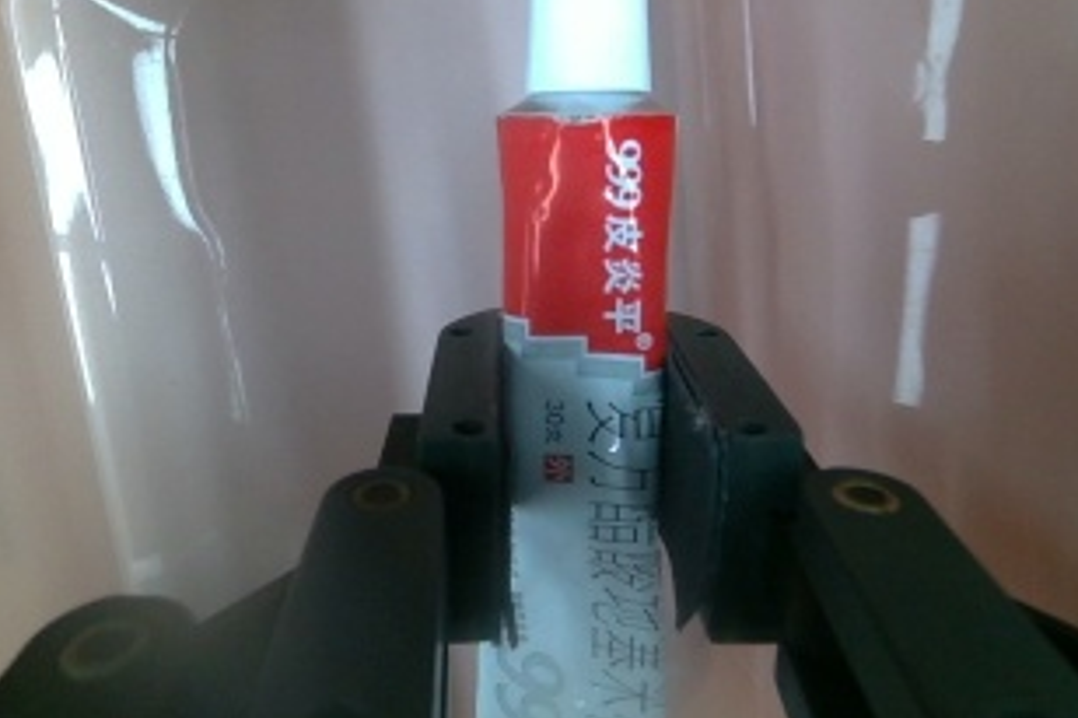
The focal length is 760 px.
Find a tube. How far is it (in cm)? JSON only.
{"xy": [575, 670], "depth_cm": 9.3}
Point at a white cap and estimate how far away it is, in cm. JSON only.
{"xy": [589, 22], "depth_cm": 8.5}
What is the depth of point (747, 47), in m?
0.164
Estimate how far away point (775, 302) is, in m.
0.175
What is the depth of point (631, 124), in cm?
8.2
